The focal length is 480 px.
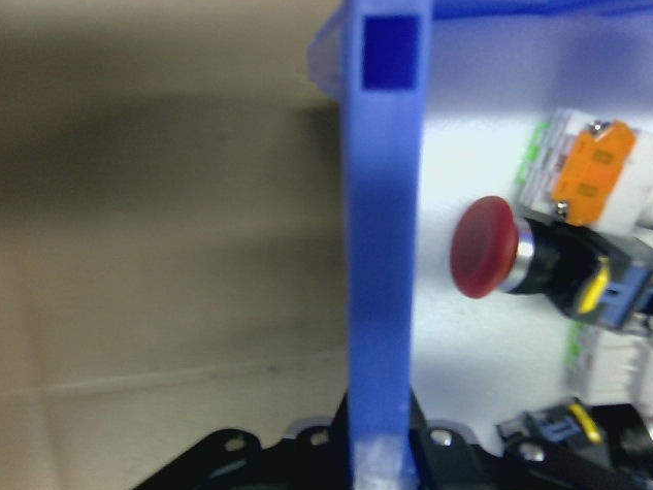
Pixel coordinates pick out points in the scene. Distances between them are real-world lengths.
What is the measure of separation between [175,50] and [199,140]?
0.047 meters

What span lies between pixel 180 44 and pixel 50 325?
0.171 m

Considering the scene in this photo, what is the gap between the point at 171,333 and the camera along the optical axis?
0.290m

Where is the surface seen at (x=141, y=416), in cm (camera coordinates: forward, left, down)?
(30.0, 11.6, 10.7)

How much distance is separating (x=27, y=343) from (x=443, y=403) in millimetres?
230

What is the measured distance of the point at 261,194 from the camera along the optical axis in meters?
0.280

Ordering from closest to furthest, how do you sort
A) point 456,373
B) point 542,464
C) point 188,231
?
1. point 542,464
2. point 456,373
3. point 188,231

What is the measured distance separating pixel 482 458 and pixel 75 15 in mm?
256

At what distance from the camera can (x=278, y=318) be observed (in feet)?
1.000

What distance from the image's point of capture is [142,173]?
260mm

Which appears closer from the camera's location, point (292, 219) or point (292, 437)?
point (292, 437)

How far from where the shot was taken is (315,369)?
32.2 centimetres

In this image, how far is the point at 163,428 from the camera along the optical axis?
306 mm

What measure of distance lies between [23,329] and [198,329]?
95mm

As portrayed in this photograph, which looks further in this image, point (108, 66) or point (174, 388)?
point (174, 388)

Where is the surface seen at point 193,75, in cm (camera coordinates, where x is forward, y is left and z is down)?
(25.3, 7.0, -8.9)

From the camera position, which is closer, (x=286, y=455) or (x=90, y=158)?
(x=286, y=455)

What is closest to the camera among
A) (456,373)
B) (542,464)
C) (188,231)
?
(542,464)

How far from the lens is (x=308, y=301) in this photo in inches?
12.08

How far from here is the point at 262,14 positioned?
0.253m

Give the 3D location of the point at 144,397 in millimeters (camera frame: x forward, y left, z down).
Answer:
(297, 113, 95)

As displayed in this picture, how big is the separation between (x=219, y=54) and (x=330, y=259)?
0.134 meters

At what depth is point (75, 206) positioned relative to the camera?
0.257 metres
